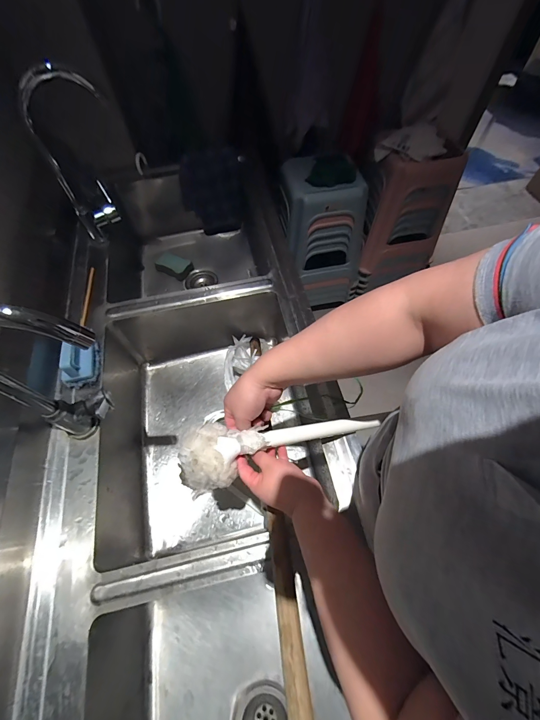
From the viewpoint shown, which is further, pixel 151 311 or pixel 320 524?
pixel 151 311

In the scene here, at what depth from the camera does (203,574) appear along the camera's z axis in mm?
469

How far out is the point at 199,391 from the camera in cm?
87.2

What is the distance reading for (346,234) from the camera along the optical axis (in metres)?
1.26

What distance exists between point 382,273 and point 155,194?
1078 millimetres

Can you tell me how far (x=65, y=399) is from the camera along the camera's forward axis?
0.62 meters

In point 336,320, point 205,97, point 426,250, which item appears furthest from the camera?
point 426,250

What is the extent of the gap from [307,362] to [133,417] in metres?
0.59

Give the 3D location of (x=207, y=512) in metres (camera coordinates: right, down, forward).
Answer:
(-0.147, 0.362, 0.718)

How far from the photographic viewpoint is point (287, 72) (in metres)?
1.00

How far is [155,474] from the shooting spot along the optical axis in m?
0.75

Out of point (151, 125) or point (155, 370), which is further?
point (151, 125)

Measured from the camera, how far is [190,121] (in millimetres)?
1120

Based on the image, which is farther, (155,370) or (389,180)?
(389,180)

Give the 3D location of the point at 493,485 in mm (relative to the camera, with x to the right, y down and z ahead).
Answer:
(137, 77, 185)

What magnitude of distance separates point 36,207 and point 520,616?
103.0cm

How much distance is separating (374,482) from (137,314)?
0.61 metres

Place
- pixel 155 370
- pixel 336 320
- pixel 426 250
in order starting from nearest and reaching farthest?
pixel 336 320, pixel 155 370, pixel 426 250

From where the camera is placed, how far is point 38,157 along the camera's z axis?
67.8cm

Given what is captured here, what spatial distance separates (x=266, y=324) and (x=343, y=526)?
614 millimetres

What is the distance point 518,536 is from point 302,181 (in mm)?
1213

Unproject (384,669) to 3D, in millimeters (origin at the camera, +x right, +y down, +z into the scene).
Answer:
(96, 259, 253)

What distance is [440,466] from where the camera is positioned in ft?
0.72
